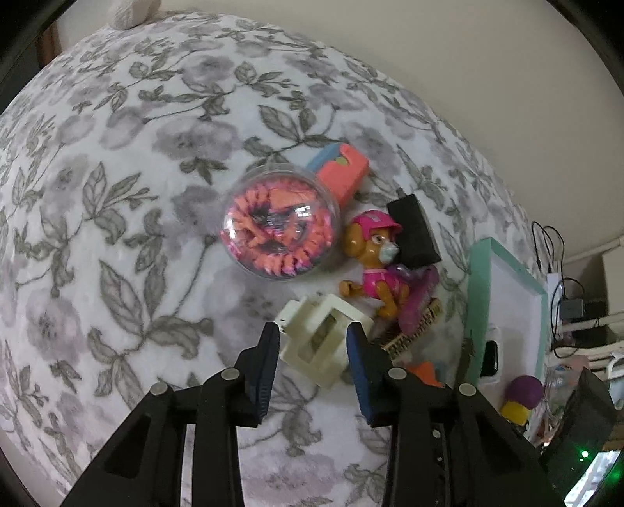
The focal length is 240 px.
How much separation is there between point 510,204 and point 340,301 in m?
0.415

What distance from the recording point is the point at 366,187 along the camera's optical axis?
202mm

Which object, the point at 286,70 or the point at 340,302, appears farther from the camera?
the point at 286,70

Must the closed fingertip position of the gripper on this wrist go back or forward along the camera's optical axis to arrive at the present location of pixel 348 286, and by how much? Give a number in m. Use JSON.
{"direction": "forward", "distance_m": 0.033}

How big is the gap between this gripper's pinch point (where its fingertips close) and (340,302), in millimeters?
26

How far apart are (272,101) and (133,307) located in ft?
0.715

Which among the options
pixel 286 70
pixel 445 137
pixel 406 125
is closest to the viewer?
pixel 286 70

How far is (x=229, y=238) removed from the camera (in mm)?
128

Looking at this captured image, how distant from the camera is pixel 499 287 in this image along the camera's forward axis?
241 mm

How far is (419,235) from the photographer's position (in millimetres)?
163

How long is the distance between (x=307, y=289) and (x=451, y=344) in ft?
0.509

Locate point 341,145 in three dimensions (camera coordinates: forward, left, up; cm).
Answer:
(18.2, -2.5, 10.3)

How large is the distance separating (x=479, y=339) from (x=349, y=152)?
0.208 m

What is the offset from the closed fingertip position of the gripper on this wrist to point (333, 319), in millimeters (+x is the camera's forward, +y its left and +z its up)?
(12, -14, 4)

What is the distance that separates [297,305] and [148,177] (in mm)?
149

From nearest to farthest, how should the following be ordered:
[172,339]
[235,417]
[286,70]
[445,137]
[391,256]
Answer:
[235,417], [172,339], [391,256], [286,70], [445,137]

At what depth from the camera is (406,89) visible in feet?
0.939

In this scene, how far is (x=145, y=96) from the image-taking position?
0.503 ft

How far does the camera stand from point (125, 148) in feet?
0.459

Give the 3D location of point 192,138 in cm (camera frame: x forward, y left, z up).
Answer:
(16.1, 9.9, 10.8)

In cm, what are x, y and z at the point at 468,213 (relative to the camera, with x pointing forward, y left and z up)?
(24.9, -19.7, 6.8)

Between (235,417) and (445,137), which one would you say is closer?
(235,417)

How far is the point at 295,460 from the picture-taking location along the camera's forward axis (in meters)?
0.132

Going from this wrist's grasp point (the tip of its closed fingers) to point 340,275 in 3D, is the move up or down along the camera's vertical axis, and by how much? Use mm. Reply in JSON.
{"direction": "up", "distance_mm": 29}

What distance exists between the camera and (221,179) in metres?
0.162

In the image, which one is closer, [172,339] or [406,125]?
[172,339]

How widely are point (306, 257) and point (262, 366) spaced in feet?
0.224
